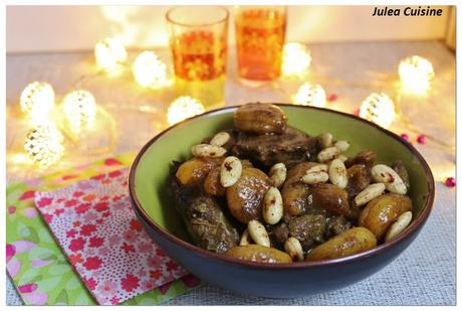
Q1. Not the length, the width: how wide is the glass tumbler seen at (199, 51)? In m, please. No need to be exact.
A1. 0.05 m wide.

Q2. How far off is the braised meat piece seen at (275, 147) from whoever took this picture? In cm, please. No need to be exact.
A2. The camera is 61 cm from the braised meat piece seen at (275, 147).

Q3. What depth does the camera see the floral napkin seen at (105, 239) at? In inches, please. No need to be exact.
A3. It's roughly 25 in from the lens.

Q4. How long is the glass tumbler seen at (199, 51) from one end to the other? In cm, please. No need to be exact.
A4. I'd put the glass tumbler seen at (199, 51) at 9 cm.

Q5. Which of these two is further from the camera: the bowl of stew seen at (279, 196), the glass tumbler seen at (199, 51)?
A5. The glass tumbler is more distant.

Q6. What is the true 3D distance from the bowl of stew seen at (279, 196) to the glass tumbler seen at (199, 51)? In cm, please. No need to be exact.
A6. Close to 27 cm.

